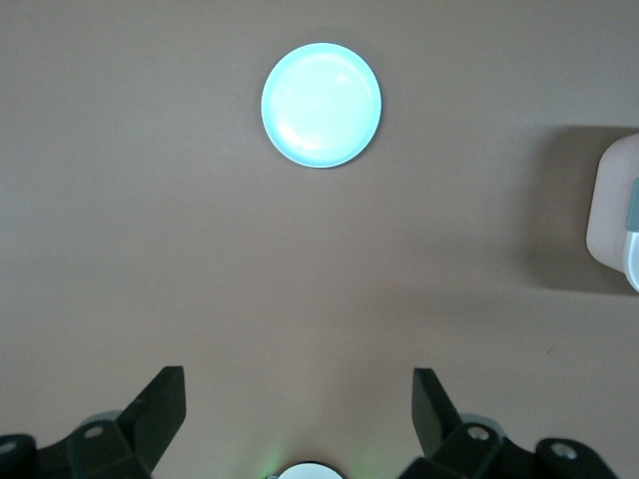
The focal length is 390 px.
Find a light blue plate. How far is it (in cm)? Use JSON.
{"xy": [320, 95], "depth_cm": 60.2}
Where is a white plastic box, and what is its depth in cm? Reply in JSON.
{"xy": [613, 224], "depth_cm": 52.3}
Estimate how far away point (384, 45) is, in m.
0.589
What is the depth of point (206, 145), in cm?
63.7
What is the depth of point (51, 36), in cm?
63.0
